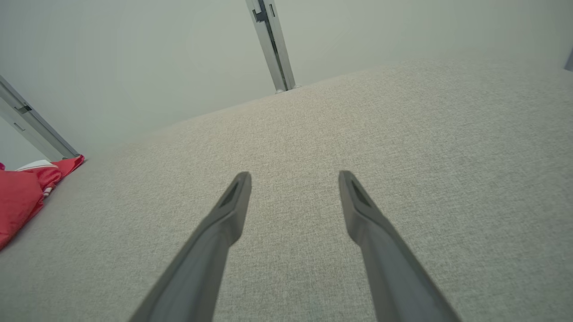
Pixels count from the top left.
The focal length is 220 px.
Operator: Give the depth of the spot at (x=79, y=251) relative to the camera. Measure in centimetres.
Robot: 26.1 centimeters
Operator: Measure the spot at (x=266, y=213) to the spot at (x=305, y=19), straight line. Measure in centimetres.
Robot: 70.4 centimeters
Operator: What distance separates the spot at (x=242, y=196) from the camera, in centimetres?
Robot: 9.4 centimeters
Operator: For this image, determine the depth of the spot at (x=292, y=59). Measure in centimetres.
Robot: 78.0 centimeters
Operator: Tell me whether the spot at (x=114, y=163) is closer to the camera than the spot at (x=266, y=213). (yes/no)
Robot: No
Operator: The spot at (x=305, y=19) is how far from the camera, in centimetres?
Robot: 70.4 centimeters
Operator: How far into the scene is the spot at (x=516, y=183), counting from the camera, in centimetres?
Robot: 17.9 centimeters
